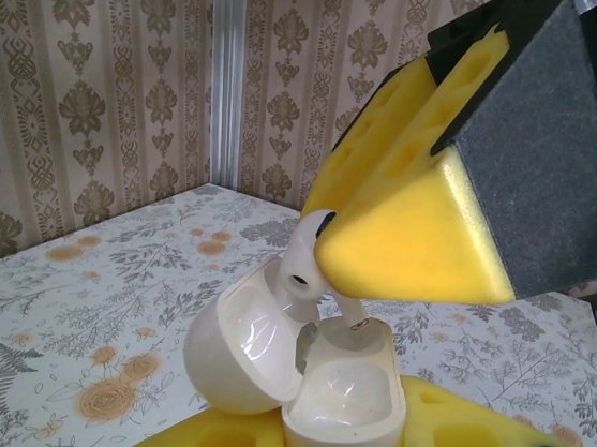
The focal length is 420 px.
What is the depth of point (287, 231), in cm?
69.0
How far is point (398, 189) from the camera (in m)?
0.078
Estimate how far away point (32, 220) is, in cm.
53.9
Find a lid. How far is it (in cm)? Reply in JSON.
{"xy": [240, 345], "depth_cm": 6.5}
